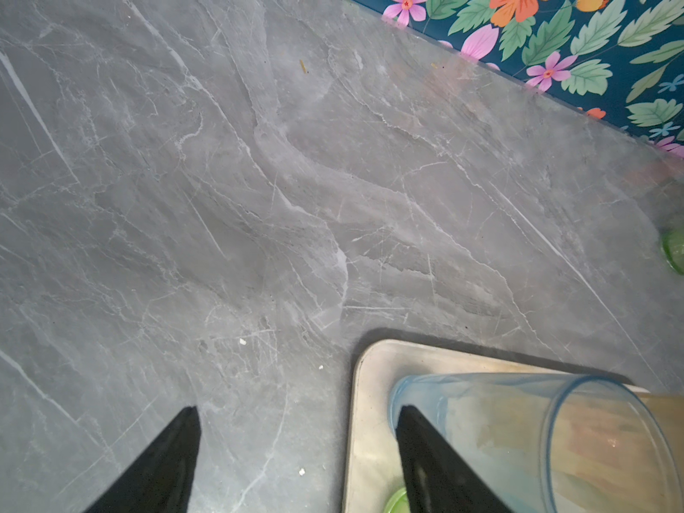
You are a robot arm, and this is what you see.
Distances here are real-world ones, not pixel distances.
How far is it from point (390, 447) over to point (408, 390)?

5.0cm

Point (615, 127) — depth?

53.3cm

Point (390, 447) or point (456, 366): which one is farther away from the camera?

point (456, 366)

Between point (408, 390) and point (390, 87), which is at greater depth?

point (390, 87)

